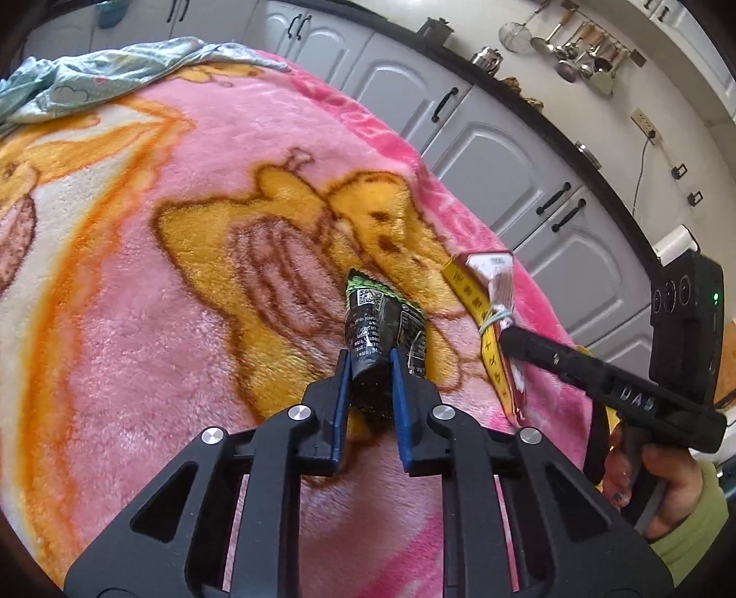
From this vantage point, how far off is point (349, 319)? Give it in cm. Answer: I'd say 13.5 cm.
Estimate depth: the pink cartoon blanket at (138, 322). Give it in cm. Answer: The camera is 9.0 cm from the pink cartoon blanket at (138, 322).
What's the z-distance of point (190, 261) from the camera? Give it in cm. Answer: 11.7 cm from the camera.
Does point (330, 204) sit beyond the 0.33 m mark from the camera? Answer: no
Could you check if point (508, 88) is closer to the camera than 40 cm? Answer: no
